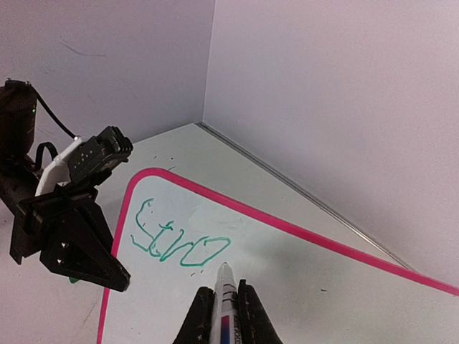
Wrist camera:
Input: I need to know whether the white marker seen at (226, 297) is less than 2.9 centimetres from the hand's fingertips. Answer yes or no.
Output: Yes
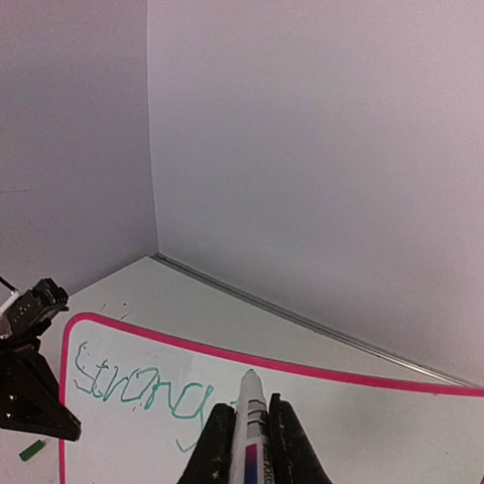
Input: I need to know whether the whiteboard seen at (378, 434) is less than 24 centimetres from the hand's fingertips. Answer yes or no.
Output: Yes
